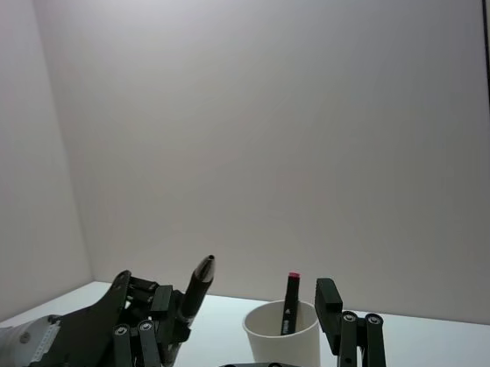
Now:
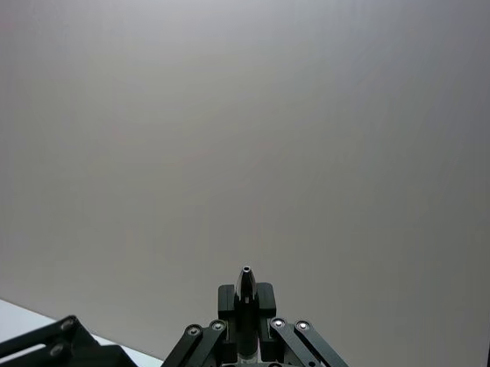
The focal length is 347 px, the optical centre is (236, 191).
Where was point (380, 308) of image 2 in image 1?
[400, 218]
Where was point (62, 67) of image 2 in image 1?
[106, 98]
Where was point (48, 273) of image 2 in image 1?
[145, 258]
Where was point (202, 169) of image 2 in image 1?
[234, 147]
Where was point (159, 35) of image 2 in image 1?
[169, 50]
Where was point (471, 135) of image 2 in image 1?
[438, 56]
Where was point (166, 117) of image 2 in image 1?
[194, 114]
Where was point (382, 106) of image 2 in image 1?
[359, 53]
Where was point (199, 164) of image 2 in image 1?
[230, 143]
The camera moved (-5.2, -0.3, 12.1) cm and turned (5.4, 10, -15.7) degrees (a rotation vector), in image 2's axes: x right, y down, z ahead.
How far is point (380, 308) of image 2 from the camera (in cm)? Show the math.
Same point in image 1: (400, 218)
Lens distortion: small
With the camera's turn undone = (400, 218) rotated by (-5.4, -10, 15.7) degrees = (317, 282)
Parallax in x = 317 - 380 = -63 px
Pixels from centre = 317 - 236 = 81 px
Depth = (focal length * move right - pixels from centre * move ahead) / parallax = (347 * (-5.2) - 81 * 12.1) / (-63) = (-1804.4 - 980.1) / (-63) = -2784.5 / (-63) = 44.2 cm
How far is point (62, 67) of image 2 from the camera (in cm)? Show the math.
Same point in image 1: (106, 98)
Lens distortion: small
With the camera's turn undone = (106, 98) rotated by (-5.4, -10, 15.7) degrees = (65, 85)
Parallax in y = 85 - 67 = 18 px
Pixels from centre = 85 - 191 = -106 px
Depth = (focal length * move down - pixels from centre * move ahead) / parallax = (347 * (-0.3) - (-106) * 12.1) / 18 = (-104.1 - (-1282.6)) / 18 = 1178.5 / 18 = 65.5 cm
